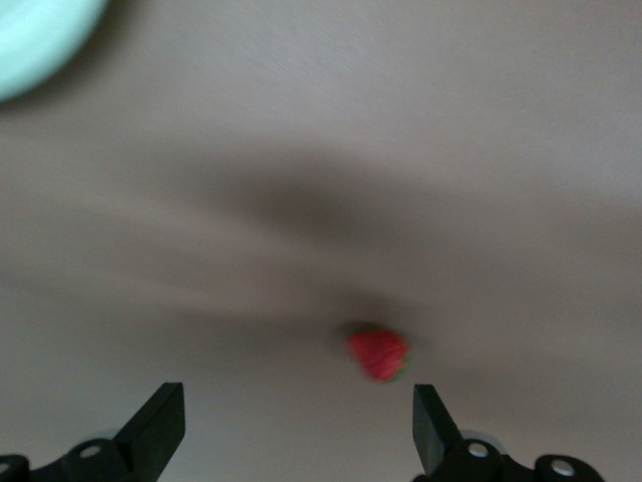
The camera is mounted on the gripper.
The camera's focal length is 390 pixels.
hand lateral shift for the mint-green plate at (x=43, y=32) - Left by 11 cm.
the strawberry at (x=379, y=348) forward offset from the gripper tips along the gripper's pointing direction - 8 cm.
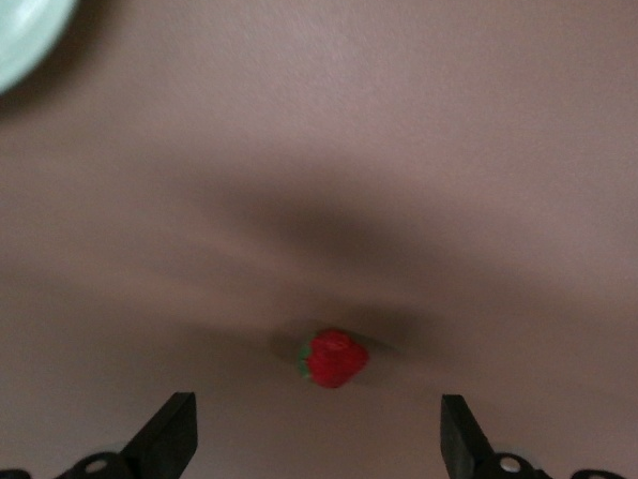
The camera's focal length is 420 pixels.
hand lateral shift for the mint-green plate at (x=34, y=10) - Left by 12 cm.
the mint-green plate at (x=34, y=10) forward offset from the gripper tips along the gripper's pointing direction - 2 cm.
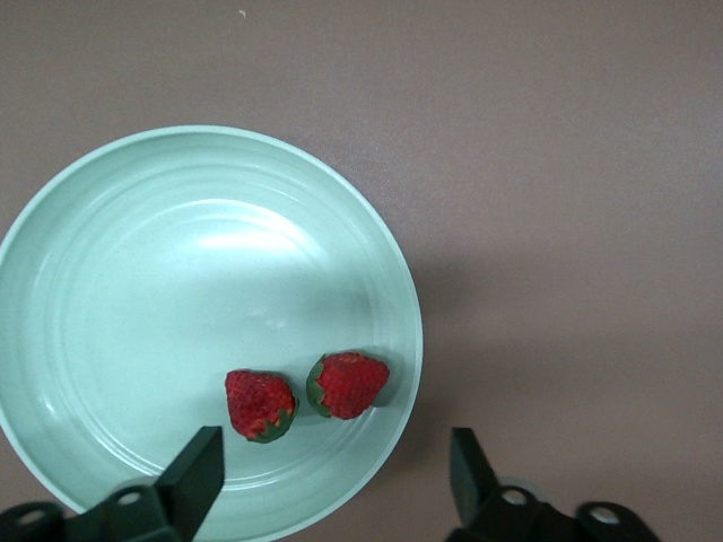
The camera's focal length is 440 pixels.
hand lateral shift for the mint-green plate at (x=189, y=254) - Left by 7 cm.
the mint-green plate at (x=189, y=254) forward offset from the gripper tips along the gripper's pointing direction - 5 cm.
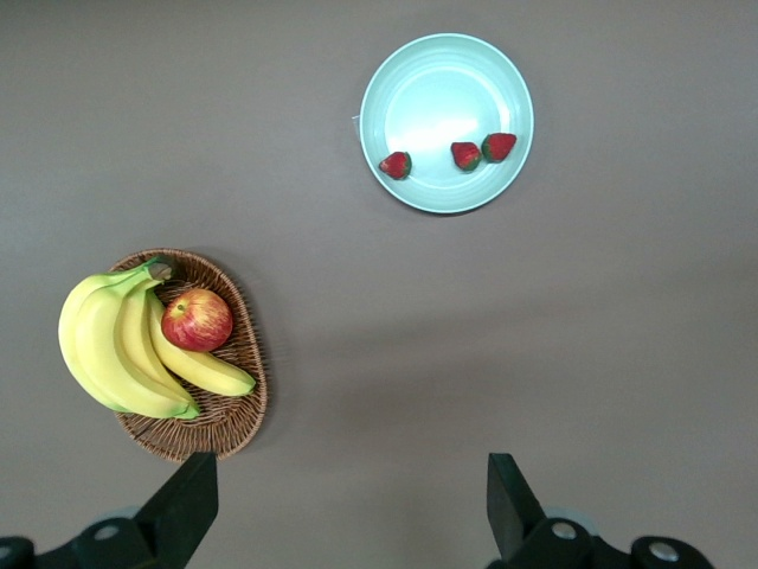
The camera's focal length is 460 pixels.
hand lateral shift for the strawberry at (x=499, y=142) - Right by 14 cm.
the strawberry at (x=499, y=142) forward offset from the gripper tips along the gripper's pointing direction - 37 cm.
